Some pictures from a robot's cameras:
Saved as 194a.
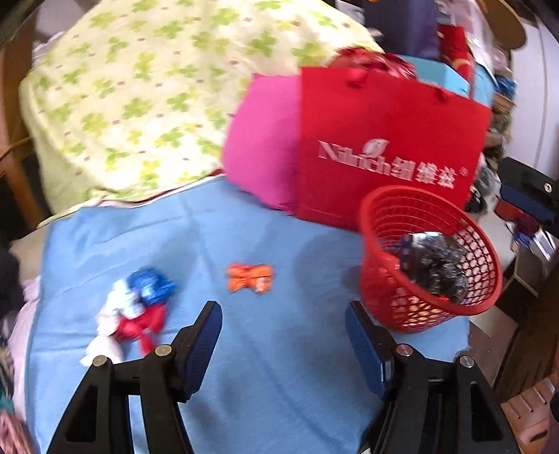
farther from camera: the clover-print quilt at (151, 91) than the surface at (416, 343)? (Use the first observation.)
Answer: Yes.
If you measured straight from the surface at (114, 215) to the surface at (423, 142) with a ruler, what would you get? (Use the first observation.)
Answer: 79.8 centimetres.
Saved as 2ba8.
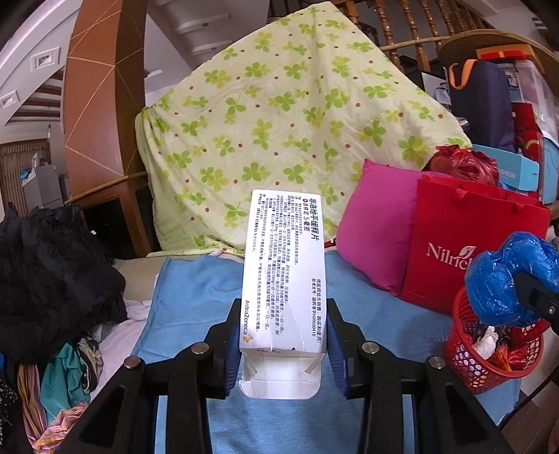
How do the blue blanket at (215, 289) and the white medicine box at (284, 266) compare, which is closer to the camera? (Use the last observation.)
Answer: The white medicine box.
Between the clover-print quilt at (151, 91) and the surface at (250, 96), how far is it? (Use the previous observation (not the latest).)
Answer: 50.4 centimetres.
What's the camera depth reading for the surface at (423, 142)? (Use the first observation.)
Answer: 29.5 centimetres.
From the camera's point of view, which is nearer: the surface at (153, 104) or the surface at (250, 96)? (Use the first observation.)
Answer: The surface at (250, 96).
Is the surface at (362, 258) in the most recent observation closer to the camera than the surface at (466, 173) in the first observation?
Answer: No.
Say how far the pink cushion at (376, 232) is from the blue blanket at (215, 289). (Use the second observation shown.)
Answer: 53.1 centimetres.
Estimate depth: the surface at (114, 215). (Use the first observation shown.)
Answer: 57.9 centimetres.
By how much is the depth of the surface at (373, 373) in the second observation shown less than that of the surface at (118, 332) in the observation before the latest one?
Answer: 20.8 centimetres.
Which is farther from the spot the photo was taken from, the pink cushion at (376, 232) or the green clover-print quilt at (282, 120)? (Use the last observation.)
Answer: The green clover-print quilt.
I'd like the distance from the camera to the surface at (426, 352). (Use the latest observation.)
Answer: 36.3 centimetres.
